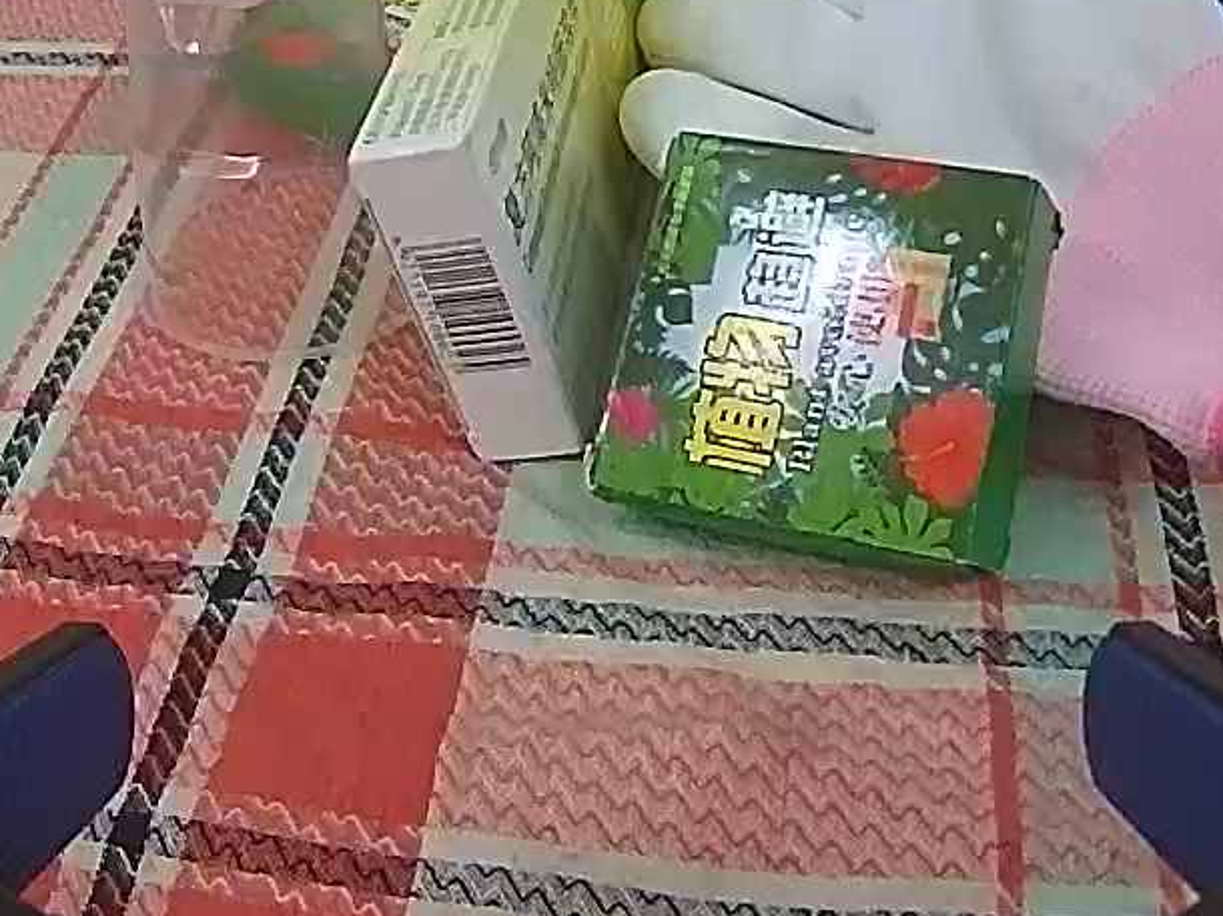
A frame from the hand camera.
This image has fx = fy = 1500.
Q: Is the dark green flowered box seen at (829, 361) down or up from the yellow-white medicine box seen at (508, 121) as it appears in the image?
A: down
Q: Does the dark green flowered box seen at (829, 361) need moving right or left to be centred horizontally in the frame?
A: left
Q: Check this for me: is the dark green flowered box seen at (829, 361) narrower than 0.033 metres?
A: No
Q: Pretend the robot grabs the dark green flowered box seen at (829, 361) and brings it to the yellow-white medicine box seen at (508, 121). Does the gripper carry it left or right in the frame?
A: left
